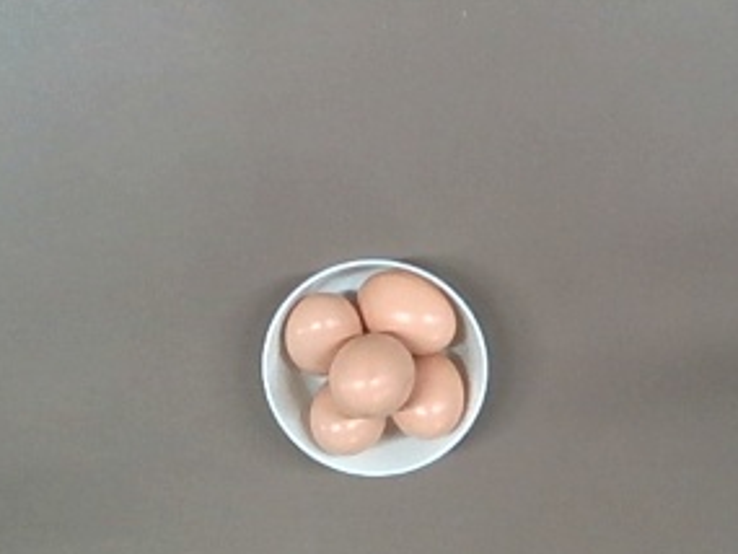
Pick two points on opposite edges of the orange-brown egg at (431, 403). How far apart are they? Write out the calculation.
Actual size ≈ 4.4 cm
Endpoints: (419, 436), (450, 357)
Apparent size = √((450 - 419)² + (436 - 357)²) = 85 px
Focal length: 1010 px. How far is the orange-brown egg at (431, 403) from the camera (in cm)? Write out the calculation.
Depth = focal length · actual size / apparent size = 1010 · 4.4 / 85 = 52.3 cm
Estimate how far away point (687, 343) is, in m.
0.575
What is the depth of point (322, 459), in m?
0.536
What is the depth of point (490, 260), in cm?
56.7
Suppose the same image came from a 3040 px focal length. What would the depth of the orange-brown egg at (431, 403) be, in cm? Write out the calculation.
Depth = focal length · actual size / apparent size = 3040 · 4.4 / 85 = 157.4 cm
